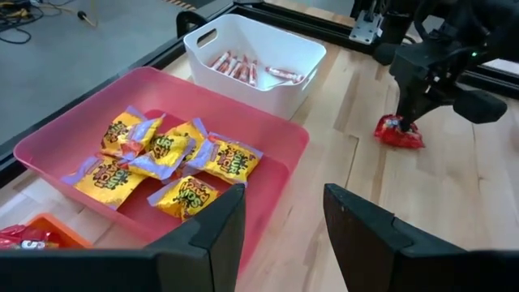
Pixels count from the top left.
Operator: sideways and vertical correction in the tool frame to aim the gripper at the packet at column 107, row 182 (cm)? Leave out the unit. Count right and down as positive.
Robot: (-18.6, 8.2)
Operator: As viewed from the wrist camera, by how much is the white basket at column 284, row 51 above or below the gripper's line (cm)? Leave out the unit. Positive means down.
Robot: -5.8
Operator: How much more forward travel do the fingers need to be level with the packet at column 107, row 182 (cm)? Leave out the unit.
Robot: 16.8
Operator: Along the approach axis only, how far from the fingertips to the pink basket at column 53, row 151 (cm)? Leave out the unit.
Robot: 17.1
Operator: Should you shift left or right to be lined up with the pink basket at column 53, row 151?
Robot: left
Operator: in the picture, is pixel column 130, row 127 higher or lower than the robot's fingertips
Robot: Higher
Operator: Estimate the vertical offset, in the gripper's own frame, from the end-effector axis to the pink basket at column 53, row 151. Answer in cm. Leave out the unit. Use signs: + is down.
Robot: 4.5
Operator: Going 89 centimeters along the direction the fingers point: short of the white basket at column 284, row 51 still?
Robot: No
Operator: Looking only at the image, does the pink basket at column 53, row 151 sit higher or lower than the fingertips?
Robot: Higher
